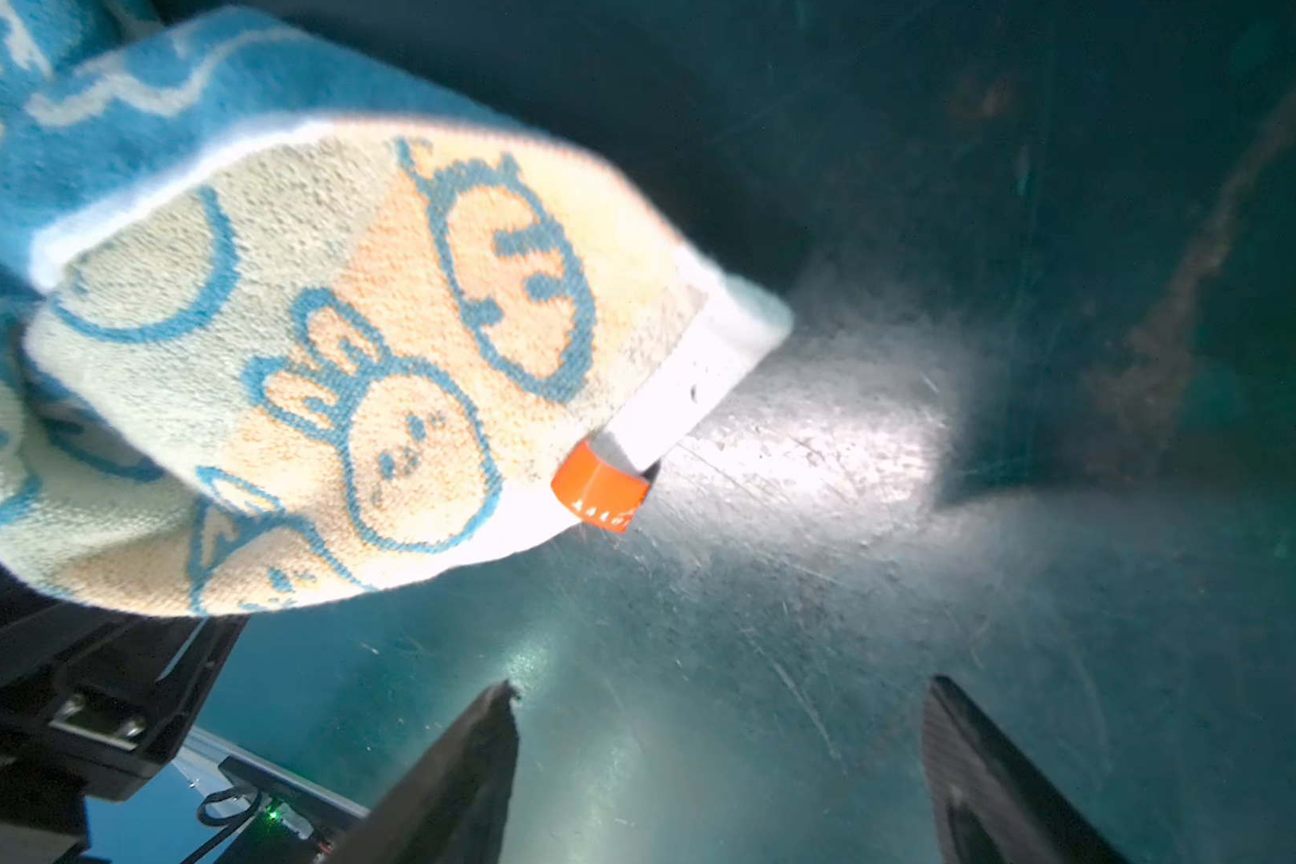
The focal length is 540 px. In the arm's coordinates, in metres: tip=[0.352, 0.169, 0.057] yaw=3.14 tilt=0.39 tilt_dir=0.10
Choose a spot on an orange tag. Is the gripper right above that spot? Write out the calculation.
Orange tag: pixel (599, 491)
Where the gripper would land: (768, 543)
Gap right in the image: about -0.033 m
Gap up in the image: about 0.020 m
Image right, in the arm's axes = (cos(yaw), sin(yaw)) = (cos(3.14), sin(3.14)) = (-1.000, 0.002)
Image up, in the arm's axes = (-sin(yaw), cos(yaw)) = (-0.002, -1.000)
Move = gap right * image right + gap up * image up = -0.033 * (-1.000, 0.002) + 0.020 * (-0.002, -1.000) = (0.033, -0.020) m
Target = tip + move = (0.352, 0.169) + (0.033, -0.020) = (0.385, 0.149) m
Distance to move = sqrt(0.033^2 + (-0.020)^2) = 0.039 m
Lined up (within 0.02 m)? 0.039 >= 0.02, so no
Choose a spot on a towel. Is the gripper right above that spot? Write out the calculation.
Towel: pixel (339, 298)
Where the gripper would land: (768, 543)
Gap right in the image: about -0.089 m
Gap up in the image: about 0.055 m
Image right, in the arm's axes = (cos(yaw), sin(yaw)) = (cos(3.14), sin(3.14)) = (-1.000, 0.002)
Image up, in the arm's axes = (-sin(yaw), cos(yaw)) = (-0.002, -1.000)
Move = gap right * image right + gap up * image up = -0.089 * (-1.000, 0.002) + 0.055 * (-0.002, -1.000) = (0.089, -0.055) m
Target = tip + move = (0.352, 0.169) + (0.089, -0.055) = (0.441, 0.114) m
Distance to move = sqrt(0.089^2 + (-0.055)^2) = 0.105 m
Lined up (within 0.02 m)? 0.105 >= 0.02, so no
